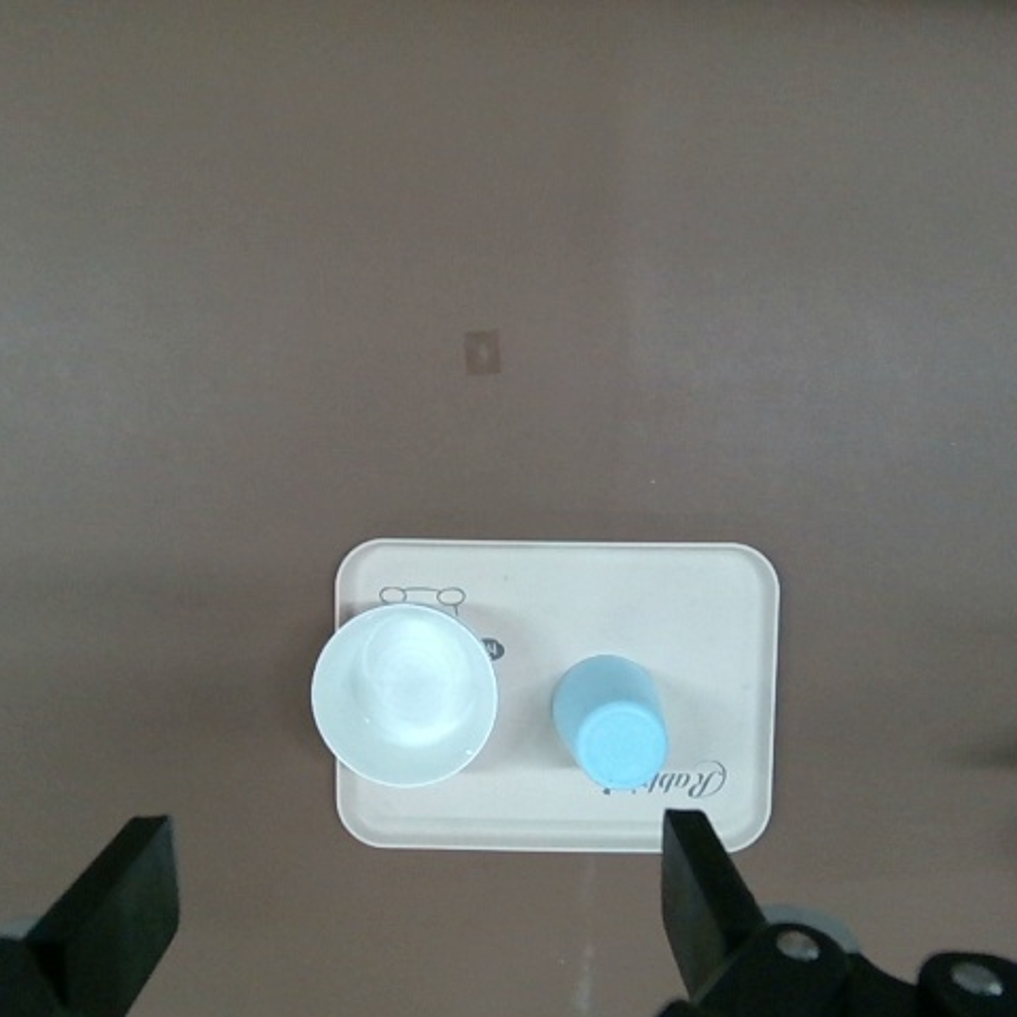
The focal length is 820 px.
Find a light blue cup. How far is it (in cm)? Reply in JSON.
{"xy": [607, 708], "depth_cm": 49.1}
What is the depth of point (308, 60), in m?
0.553
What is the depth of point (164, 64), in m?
0.556
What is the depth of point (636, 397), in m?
0.563
